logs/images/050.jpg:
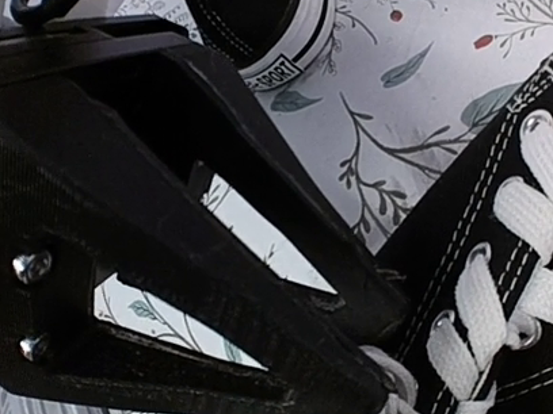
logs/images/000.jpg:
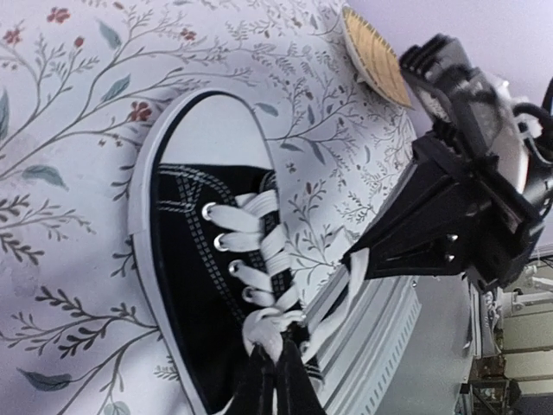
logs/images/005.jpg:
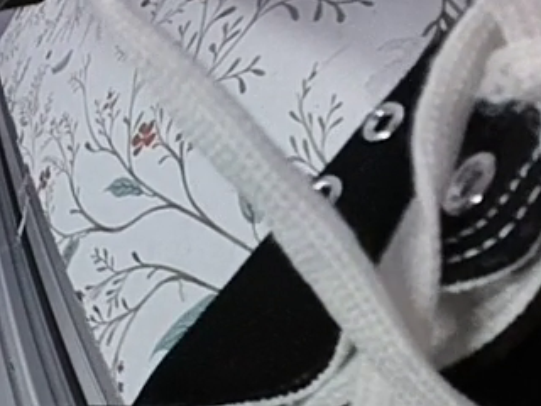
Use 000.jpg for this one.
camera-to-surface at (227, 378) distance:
14 cm
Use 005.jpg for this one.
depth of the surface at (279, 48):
19 cm
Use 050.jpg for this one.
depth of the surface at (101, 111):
7 cm
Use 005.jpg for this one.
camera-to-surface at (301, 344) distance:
9 cm
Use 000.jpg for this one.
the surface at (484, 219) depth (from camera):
13 cm
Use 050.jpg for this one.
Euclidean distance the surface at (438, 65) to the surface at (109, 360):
15 cm
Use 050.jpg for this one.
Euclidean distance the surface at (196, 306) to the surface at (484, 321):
5 cm
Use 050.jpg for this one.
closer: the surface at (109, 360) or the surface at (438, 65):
The surface at (109, 360)
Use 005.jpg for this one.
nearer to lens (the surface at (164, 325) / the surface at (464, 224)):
The surface at (464, 224)
